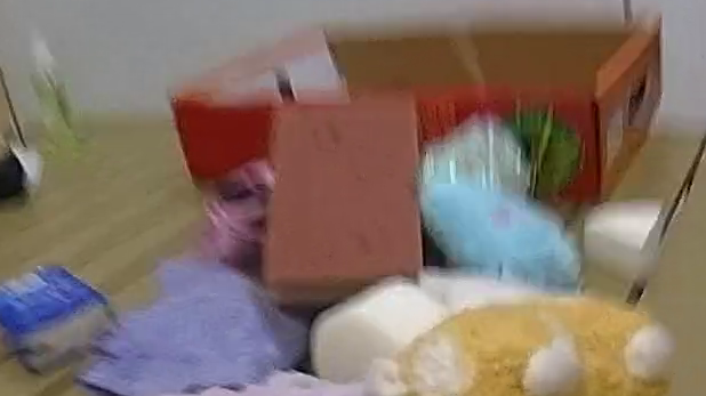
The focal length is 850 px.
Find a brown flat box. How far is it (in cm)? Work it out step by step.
Location: (344, 201)
Edge pixels: (267, 206), (417, 200)
Apparent span = √((417 - 267)² + (206 - 200)²) = 150 px
Actual span ≈ 7.0 cm
Depth = focal length × actual span / apparent span = 850 × 7.0 / 150 = 39.7 cm
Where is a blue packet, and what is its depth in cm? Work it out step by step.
Location: (47, 309)
Edge pixels: (5, 344), (94, 289)
Apparent span = √((94 - 5)² + (344 - 289)²) = 105 px
Actual span ≈ 5.6 cm
Depth = focal length × actual span / apparent span = 850 × 5.6 / 105 = 45.3 cm
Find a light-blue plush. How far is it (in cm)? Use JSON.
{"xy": [498, 224], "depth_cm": 37.2}
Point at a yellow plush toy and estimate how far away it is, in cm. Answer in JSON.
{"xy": [538, 384], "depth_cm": 23.4}
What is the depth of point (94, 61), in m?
2.629
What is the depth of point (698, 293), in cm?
37.4
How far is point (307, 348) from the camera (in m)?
0.375
